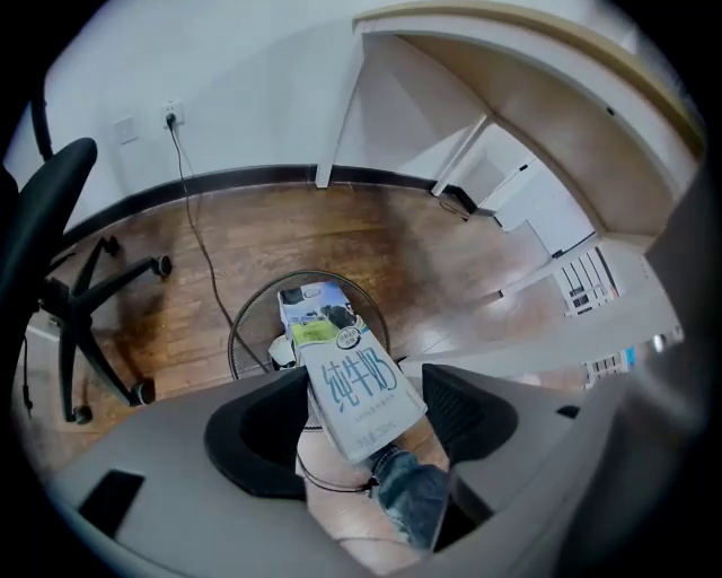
<question>whats closer to the camera the spot at pixel x=460, y=148 or the spot at pixel x=407, y=399</question>
<answer>spot at pixel x=407, y=399</answer>
<question>which one is more distant the spot at pixel x=426, y=313 or the spot at pixel x=375, y=173</question>
<answer>spot at pixel x=375, y=173</answer>
<question>From this vantage point, how far off is the spot at pixel x=461, y=225? (in centimeters)</question>
<answer>113.4</answer>
<question>From the camera, how far is the spot at pixel x=343, y=148? (in centimeters)</question>
<answer>67.5</answer>
<question>dist the spot at pixel x=461, y=225 to the spot at pixel x=343, y=148? (in centimeters)</question>
<answer>98.0</answer>
